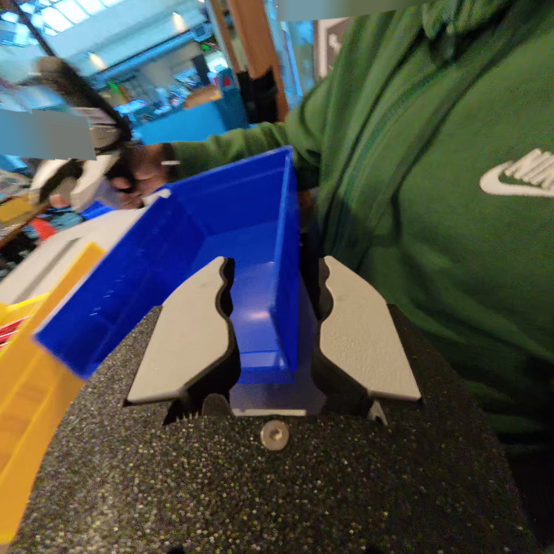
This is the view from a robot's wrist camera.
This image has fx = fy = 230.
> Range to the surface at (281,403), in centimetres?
19.6cm
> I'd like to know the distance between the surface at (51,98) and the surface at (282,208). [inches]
241.4in
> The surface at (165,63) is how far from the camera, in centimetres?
475.1cm
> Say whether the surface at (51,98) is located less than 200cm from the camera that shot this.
no
